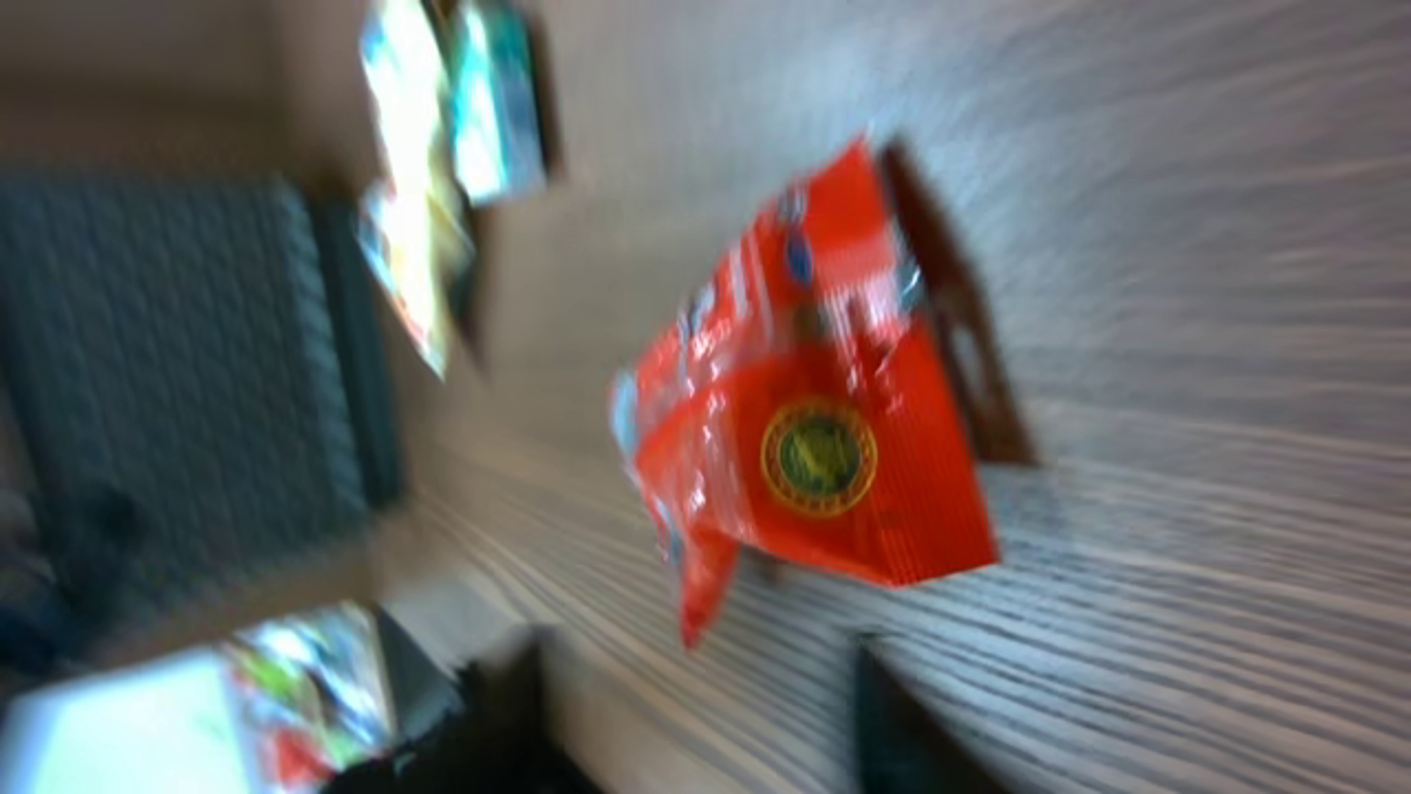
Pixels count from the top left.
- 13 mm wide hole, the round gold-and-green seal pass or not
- no
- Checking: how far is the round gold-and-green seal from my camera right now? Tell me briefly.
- Estimated at 185 mm.
